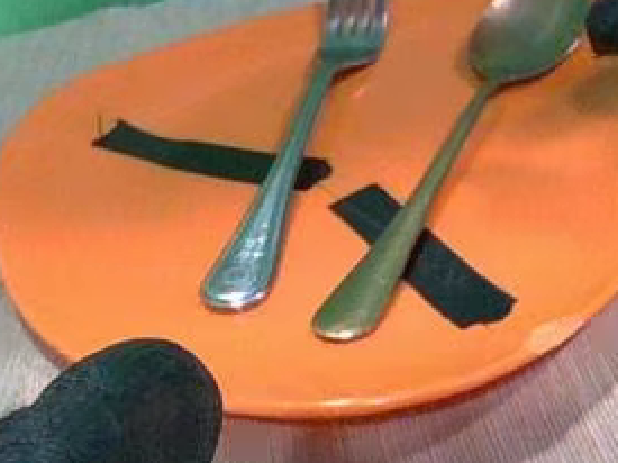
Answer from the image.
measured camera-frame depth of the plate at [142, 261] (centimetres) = 27.4
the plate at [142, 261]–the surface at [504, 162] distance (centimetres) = 11.1
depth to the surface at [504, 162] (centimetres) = 27.1
